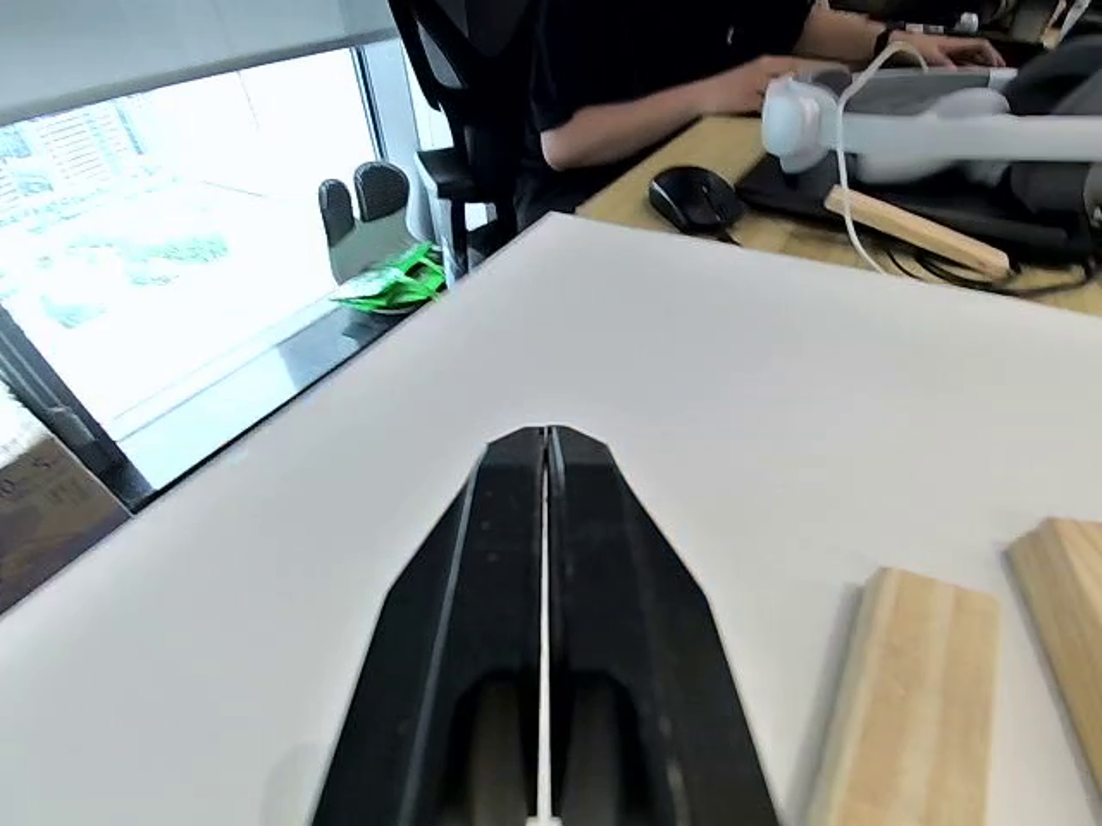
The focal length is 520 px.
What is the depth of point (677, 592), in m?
0.061
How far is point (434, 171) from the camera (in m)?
0.957
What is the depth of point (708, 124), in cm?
70.5
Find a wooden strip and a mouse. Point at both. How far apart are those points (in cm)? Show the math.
Wooden strip: at (913, 233), depth ≈ 38.6 cm
Mouse: at (698, 198), depth ≈ 44.9 cm
Offset in the image plane ≈ 15.0 cm
Depth offset = 44.9 - 38.6 = 6.3 cm
Straight-line distance = √(offset in the image plane² + depth offset²) = √(15.0² + 6.3²) = 16.3 cm
